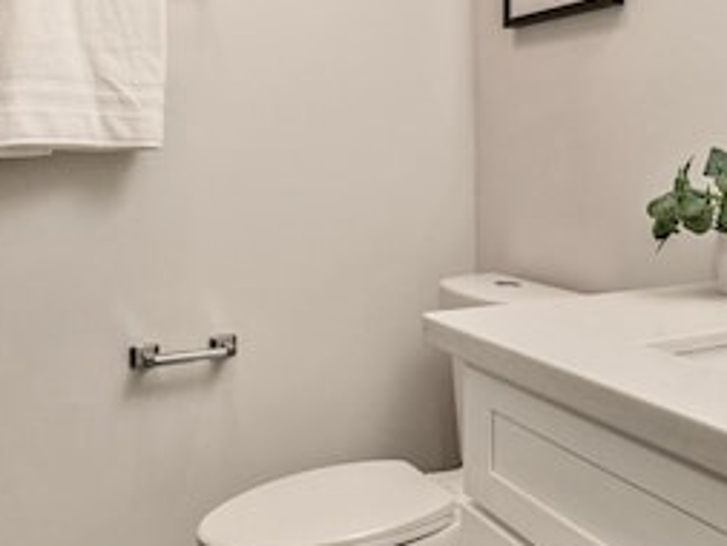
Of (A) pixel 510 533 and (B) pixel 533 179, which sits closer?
(A) pixel 510 533

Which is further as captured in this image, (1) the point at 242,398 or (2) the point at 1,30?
(1) the point at 242,398

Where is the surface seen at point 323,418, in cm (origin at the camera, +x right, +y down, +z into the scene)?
(-7, 30, 204)

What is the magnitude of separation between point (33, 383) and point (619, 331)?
3.94 ft

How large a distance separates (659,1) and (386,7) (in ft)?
2.28

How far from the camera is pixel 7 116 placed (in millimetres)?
1625

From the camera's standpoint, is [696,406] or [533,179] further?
[533,179]

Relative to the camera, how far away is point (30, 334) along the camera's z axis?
5.99ft

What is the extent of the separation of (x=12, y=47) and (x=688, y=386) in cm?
131

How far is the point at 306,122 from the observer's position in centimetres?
195

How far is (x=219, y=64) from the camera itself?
6.14ft

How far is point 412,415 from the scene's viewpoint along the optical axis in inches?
83.5

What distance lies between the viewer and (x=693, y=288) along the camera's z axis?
50.9 inches

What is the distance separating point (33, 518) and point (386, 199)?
2.86ft

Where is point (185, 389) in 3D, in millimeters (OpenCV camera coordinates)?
(-328, 215, 1940)

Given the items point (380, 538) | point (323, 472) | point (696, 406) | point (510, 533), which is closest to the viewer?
point (696, 406)

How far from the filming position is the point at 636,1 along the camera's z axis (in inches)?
60.0

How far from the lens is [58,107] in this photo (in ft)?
5.44

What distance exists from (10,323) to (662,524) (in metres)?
1.36

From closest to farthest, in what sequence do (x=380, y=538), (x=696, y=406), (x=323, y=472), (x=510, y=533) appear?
(x=696, y=406)
(x=510, y=533)
(x=380, y=538)
(x=323, y=472)

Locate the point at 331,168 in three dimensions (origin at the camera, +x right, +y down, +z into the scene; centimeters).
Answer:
(-6, -23, 198)

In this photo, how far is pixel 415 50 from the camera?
202cm

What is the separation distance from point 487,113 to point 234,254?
62 cm
